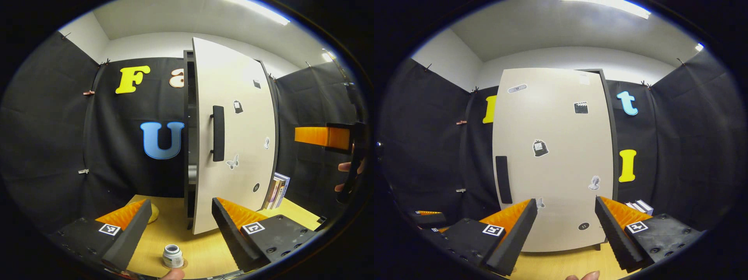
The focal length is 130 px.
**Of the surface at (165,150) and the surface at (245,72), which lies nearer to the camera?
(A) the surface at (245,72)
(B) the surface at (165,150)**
A

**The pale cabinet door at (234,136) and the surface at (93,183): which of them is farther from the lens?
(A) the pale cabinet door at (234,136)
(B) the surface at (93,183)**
B

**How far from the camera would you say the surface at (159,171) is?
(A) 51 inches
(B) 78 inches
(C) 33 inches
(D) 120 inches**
C

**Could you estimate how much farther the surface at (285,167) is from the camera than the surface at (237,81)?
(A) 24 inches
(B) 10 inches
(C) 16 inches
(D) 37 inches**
A

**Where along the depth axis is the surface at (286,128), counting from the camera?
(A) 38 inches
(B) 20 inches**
A

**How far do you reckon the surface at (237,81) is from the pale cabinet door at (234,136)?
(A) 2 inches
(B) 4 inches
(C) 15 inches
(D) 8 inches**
D

